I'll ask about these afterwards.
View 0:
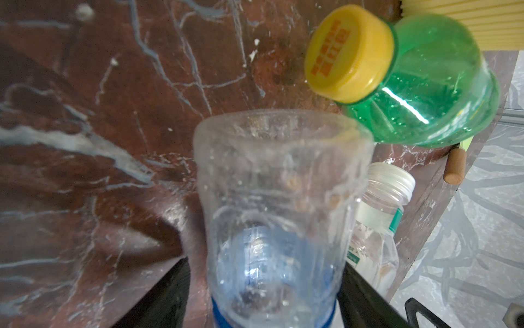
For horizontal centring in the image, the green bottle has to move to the left.
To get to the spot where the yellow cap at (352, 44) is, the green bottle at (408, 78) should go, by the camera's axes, 3.9 centimetres left, 0.0 centimetres up and 2.4 centimetres back.
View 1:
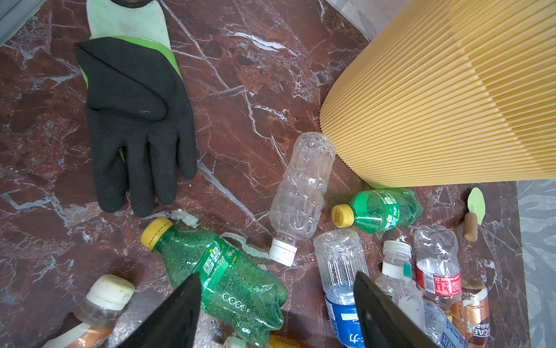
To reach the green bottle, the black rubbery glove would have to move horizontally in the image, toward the right.
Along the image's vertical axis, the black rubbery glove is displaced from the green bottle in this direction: up.
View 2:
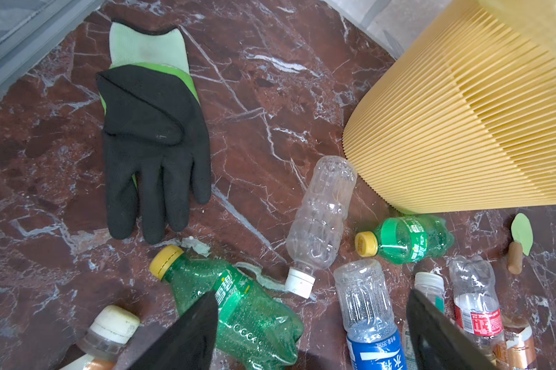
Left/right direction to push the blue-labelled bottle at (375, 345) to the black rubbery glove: left.
